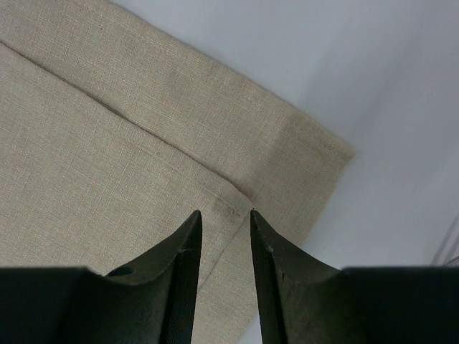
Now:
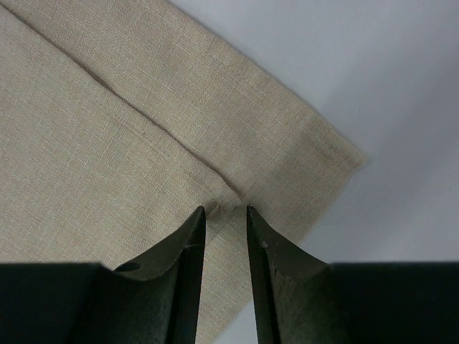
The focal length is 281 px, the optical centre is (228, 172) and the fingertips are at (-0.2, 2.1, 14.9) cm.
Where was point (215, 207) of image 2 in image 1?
[229, 212]
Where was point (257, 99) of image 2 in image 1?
[256, 111]
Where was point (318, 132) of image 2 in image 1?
[312, 134]
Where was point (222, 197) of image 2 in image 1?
[235, 202]
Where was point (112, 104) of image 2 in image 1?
[126, 130]
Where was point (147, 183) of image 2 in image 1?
[165, 197]
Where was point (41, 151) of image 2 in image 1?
[61, 181]
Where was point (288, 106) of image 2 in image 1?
[284, 114]
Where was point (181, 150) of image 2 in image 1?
[194, 164]
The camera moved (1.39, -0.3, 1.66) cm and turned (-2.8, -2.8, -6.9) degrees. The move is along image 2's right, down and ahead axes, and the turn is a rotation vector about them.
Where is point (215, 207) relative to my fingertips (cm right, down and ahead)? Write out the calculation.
Match in image 1: (229, 212)
Lens distortion: small
With the camera's turn undone = (229, 212) rotated by (2.8, 2.8, 6.9) degrees = (239, 199)
Parallax in x = 239 - 215 = 24 px
Pixels from centre = 239 - 228 = 11 px
Depth = (focal length × move right - pixels from centre × move ahead) / parallax = (281 × 1.39 - 11 × 1.66) / 24 = (390.59 - 18.26) / 24 = 372.33 / 24 = 15.5 cm
Right of the camera = (x - centre x) × depth / focal length = (215 - 228) × 15.5 / 281 = -0.7 cm
Down from the camera = (y - centre y) × depth / focal length = (207 - 172) × 15.5 / 281 = 1.9 cm
Offset = (right, down, depth) - fingertips = (-0.7, 1.9, 15.5) - (-0.2, 2.1, 14.9) = (-0.5, -0.2, 0.6) cm
Would closing now pinch that exact spot? maybe
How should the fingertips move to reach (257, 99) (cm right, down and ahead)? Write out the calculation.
Match in image 1: (256, 111)
Lens distortion: small
With the camera's turn undone = (256, 111) rotated by (2.8, 2.8, 6.9) degrees = (278, 101)
Parallax in x = 278 - 257 = 21 px
Pixels from centre = 278 - 228 = 50 px
Depth = (focal length × move right - pixels from centre × move ahead) / parallax = (281 × 1.39 - 50 × 1.66) / 21 = (390.59 - 83) / 21 = 307.59 / 21 = 14.6 cm
Right of the camera = (x - centre x) × depth / focal length = (257 - 228) × 14.6 / 281 = 1.5 cm
Down from the camera = (y - centre y) × depth / focal length = (99 - 172) × 14.6 / 281 = -3.8 cm
Offset = (right, down, depth) - fingertips = (1.5, -3.8, 14.6) - (-0.2, 2.1, 14.9) = (1.7, -5.9, -0.3) cm
Would closing now pinch that exact spot? no
